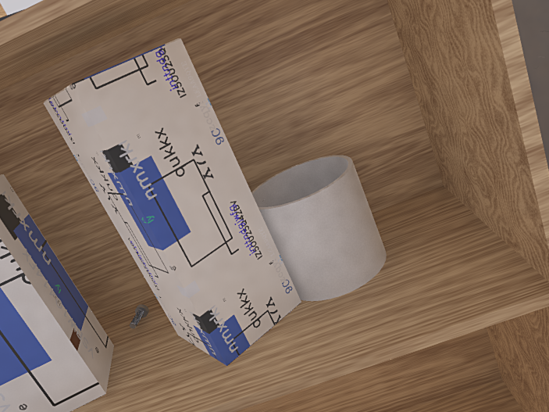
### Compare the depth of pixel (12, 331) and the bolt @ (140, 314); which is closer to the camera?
pixel (12, 331)

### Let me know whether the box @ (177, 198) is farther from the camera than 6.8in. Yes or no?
yes

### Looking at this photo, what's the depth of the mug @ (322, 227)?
12.7in

